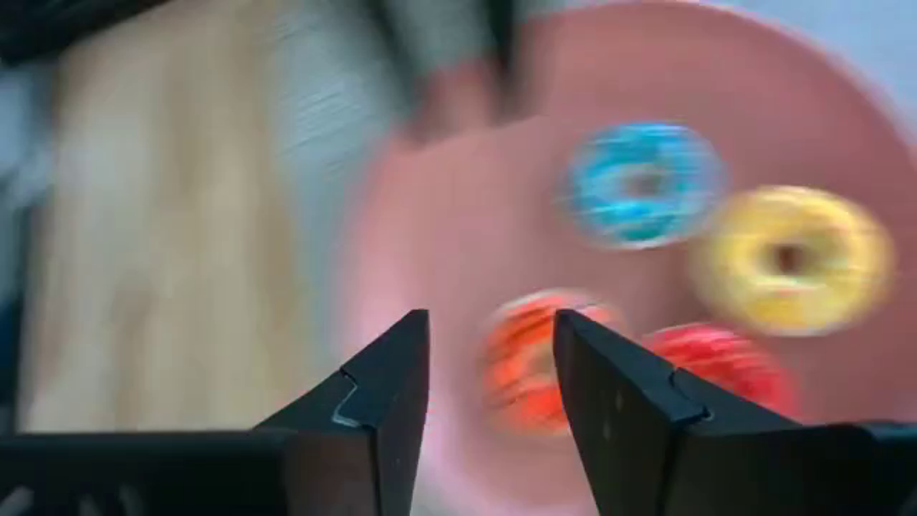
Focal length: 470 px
So if I just push forward from here, do I pass within 1.5 cm of the orange donut at pixel column 529, row 357? True or false?
False.

Along the gripper's forward direction, how far do the fingertips have left to the orange donut at pixel column 529, row 357 in cm? Roughly is fine.
4

